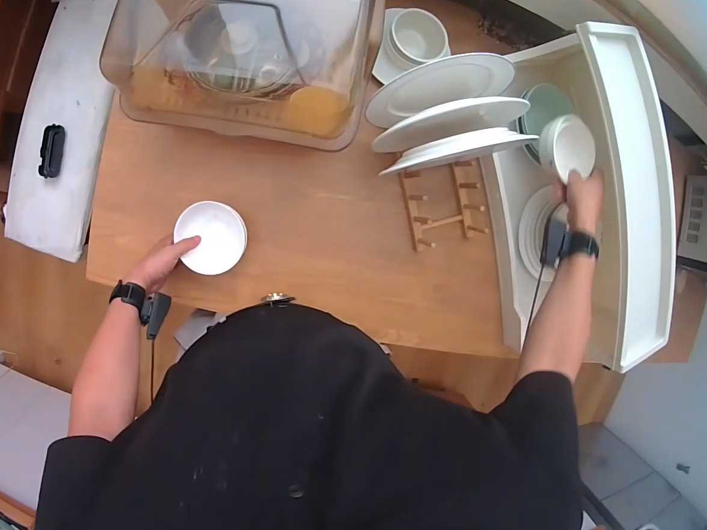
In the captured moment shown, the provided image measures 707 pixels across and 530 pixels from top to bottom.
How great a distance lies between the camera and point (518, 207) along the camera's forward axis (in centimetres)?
68.6

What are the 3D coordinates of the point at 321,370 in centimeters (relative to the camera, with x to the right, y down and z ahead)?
(-3.0, 10.8, 36.9)

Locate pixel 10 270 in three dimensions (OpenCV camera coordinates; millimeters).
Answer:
(-1634, 66, 1209)

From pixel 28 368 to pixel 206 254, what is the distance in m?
1.745

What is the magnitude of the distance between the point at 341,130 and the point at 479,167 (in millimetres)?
330

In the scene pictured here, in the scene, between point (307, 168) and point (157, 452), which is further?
point (307, 168)

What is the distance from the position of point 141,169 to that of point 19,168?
0.345 m

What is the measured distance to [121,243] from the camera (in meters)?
0.579

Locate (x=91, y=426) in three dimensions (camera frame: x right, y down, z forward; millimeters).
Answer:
(-266, 182, 292)

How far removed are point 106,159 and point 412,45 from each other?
1.952 ft

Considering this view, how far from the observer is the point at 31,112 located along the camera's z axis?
0.514 m

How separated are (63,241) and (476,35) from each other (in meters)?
0.951

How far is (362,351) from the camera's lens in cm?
44.0

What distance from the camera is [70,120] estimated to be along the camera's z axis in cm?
53.2

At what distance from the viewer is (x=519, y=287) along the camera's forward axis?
0.695 m

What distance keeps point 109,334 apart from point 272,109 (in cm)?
42.0

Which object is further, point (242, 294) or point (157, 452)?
point (242, 294)

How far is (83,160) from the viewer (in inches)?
21.85

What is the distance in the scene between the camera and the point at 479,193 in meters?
0.679

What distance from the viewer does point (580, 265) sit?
1.491ft
